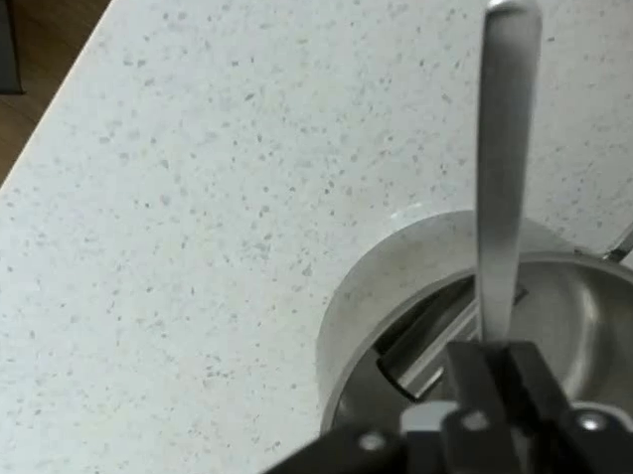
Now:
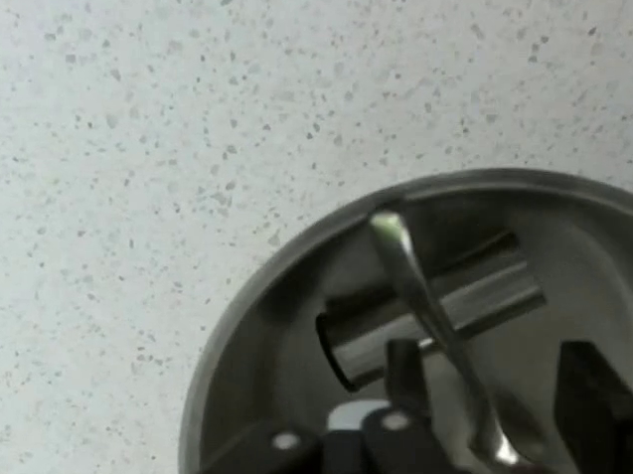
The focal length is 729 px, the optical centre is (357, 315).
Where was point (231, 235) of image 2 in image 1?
[272, 273]
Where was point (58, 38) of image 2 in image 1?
[111, 140]
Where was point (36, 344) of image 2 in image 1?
[122, 379]
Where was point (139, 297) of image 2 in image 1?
[203, 330]
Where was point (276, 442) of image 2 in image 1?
on the gripper
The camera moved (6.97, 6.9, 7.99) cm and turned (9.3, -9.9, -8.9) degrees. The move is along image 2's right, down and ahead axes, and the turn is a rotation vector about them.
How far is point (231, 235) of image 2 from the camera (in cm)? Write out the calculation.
In image 1: (272, 273)
Lens distortion: small
With the camera's turn undone = (272, 273) rotated by (-9.3, 9.9, 8.9) degrees = (396, 389)
Parallax in x = 396 - 231 = 165 px
Pixels from centre = 396 - 357 = 39 px
Depth = (focal length * move right - pixels from centre * move ahead) / parallax = (729 * 6.97 - 39 * 7.99) / 165 = (5081.13 - 311.61) / 165 = 4769.52 / 165 = 28.9 cm
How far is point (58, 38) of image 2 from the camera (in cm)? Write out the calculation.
In image 1: (111, 140)
Lens distortion: small
With the camera's turn undone = (111, 140) rotated by (-9.3, 9.9, 8.9) degrees = (268, 242)
Parallax in x = 268 - 58 = 210 px
Pixels from centre = 268 - 357 = -89 px
Depth = (focal length * move right - pixels from centre * move ahead) / parallax = (729 * 6.97 - (-89) * 7.99) / 210 = (5081.13 - (-711.11)) / 210 = 5792.24 / 210 = 27.6 cm
